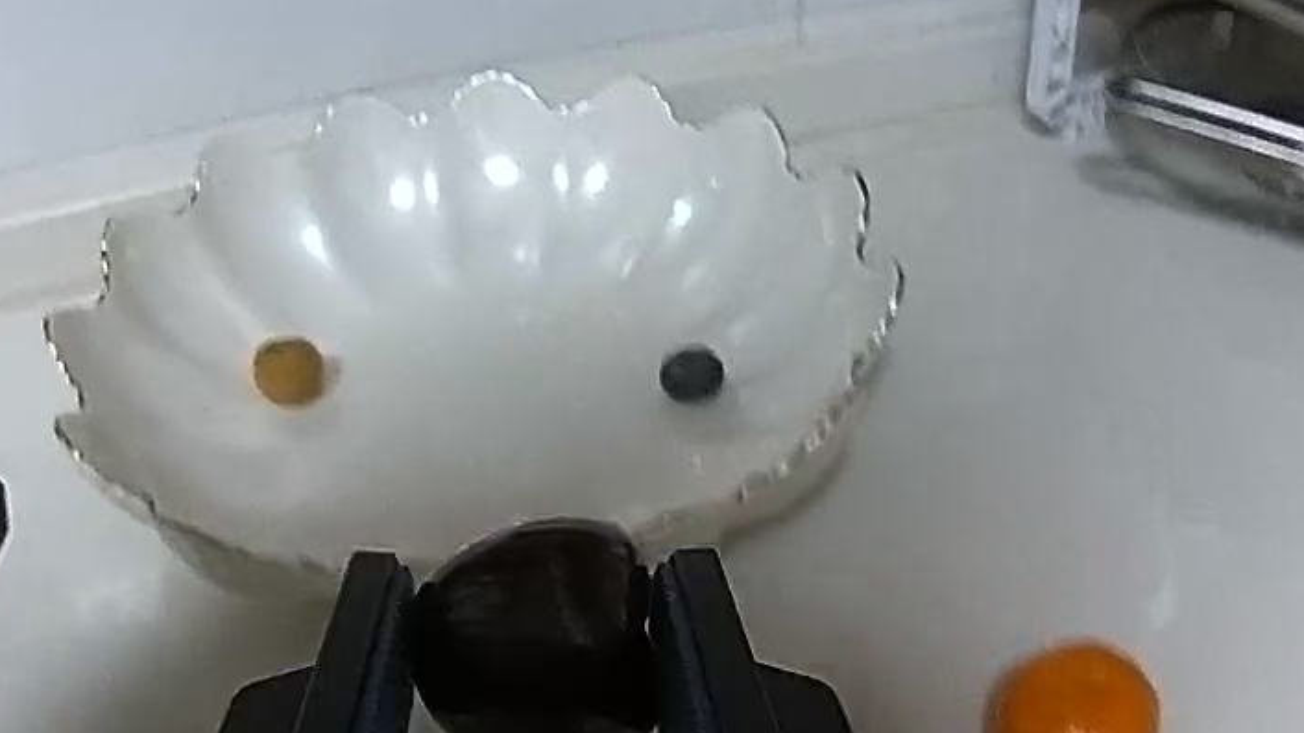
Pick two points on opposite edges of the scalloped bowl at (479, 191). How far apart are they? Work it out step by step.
Actual span ≈ 27.1 cm
Opposite edges: (64, 377), (902, 275)
Span in the image = √((902 - 64)² + (377 - 275)²) = 844 px
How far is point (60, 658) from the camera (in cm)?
32.7
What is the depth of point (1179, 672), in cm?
27.7
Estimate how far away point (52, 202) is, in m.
0.499
